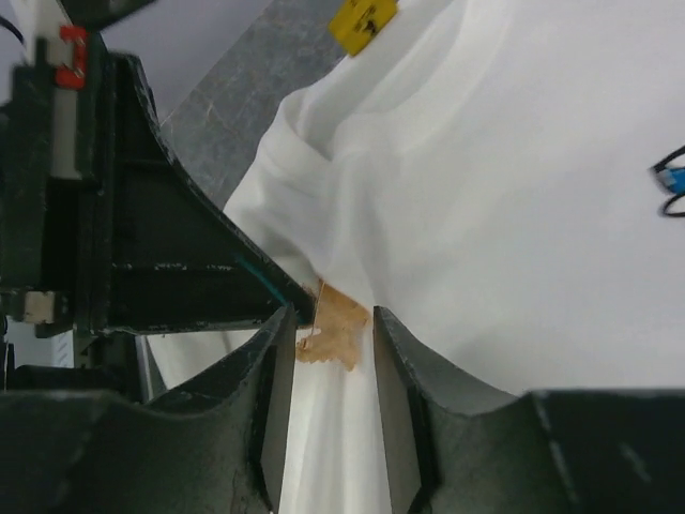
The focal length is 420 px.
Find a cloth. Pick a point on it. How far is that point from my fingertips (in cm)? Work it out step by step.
Where the fingertips would meet: at (335, 316), depth ≈ 14.9 cm
Cloth: at (457, 179), depth ≈ 21.2 cm
Forward = object depth - fingertip depth = 21.2 - 14.9 = 6.3 cm
Right of the fingertips ≈ 6.1 cm
Down from the fingertips ≈ -6.1 cm
Distance = √(forward² + right² + down²) = √(6.3² + 6.1² + (-6.1)²) = 10.7 cm
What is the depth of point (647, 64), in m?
0.177
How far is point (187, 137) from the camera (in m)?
0.370
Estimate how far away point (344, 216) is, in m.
0.234
